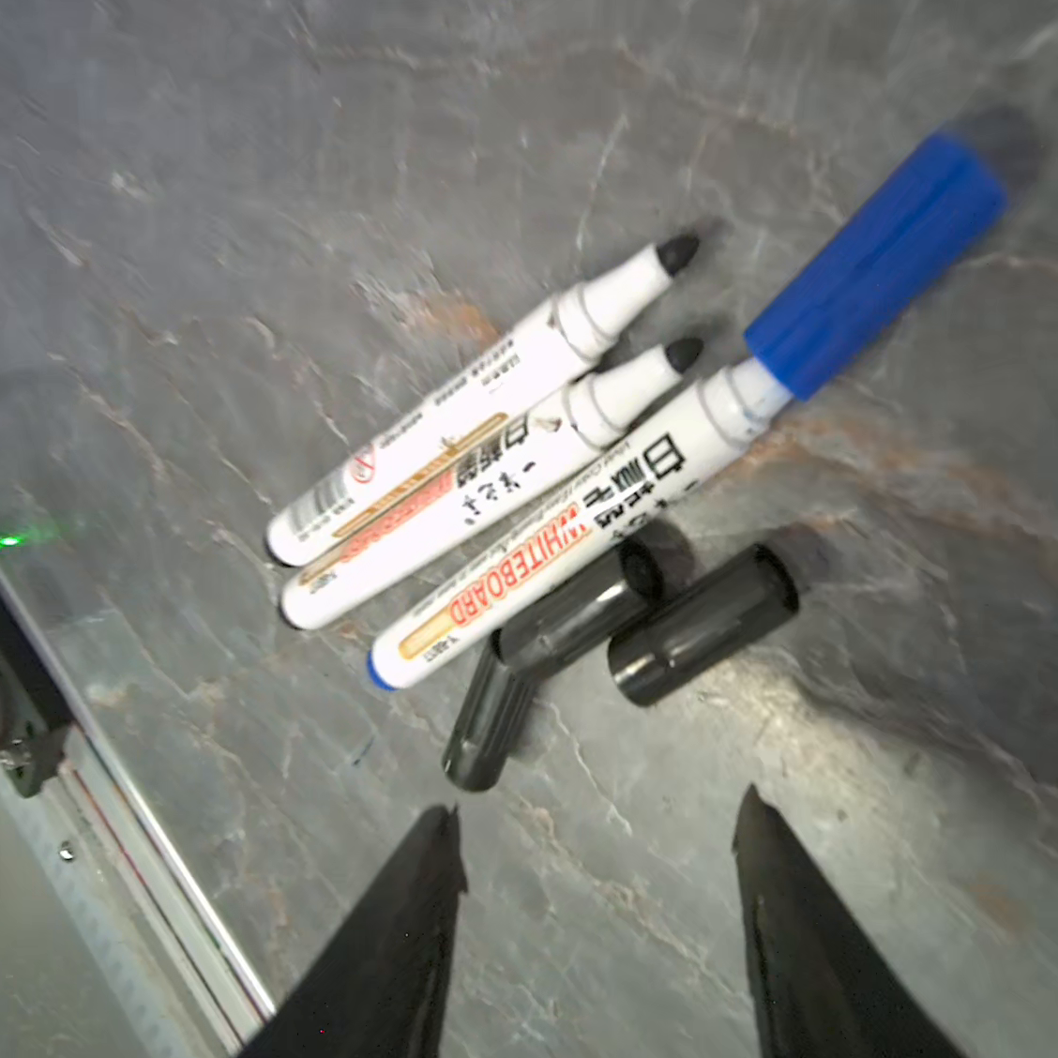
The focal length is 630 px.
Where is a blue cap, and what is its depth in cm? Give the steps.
Pixel: (940, 203)
Opposite edges: (840, 230), (911, 301)
Apparent size = √((911 − 840)² + (301 − 230)²) = 100 px
Physical size ≈ 1.3 cm
Depth = focal length × physical size / apparent size = 630 × 1.3 / 100 = 8.2 cm
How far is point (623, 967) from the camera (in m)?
0.146
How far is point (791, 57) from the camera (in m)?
0.094
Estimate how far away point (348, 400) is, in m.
0.153
